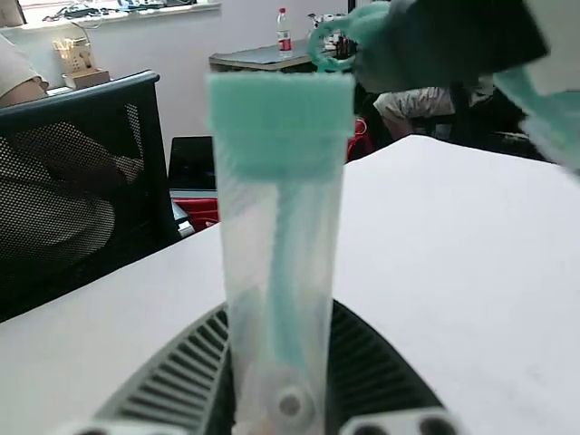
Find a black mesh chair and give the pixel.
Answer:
(82,180)

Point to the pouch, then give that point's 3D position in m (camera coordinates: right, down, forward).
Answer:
(281, 227), at (-0.002, 0.002, 0.086)

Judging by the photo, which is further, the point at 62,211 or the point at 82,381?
the point at 62,211

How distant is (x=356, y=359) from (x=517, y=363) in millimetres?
270

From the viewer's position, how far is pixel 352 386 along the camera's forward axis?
0.293 ft

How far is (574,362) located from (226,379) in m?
0.314

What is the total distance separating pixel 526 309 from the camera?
0.355 m

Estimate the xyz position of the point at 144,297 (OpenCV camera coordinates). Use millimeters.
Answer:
(-154, 83, 431)

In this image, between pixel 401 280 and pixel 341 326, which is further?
pixel 401 280

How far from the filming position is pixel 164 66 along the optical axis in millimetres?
2203

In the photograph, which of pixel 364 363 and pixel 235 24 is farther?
pixel 235 24

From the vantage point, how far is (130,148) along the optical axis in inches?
24.20

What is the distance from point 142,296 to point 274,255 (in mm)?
384

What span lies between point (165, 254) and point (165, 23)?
202.0cm

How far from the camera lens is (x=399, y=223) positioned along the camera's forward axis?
0.504 metres

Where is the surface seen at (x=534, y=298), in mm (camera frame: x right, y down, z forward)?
(216, 71, 365)

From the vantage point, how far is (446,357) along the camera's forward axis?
0.319 metres

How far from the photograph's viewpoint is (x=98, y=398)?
12.74 inches

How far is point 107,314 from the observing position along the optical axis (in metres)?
0.414
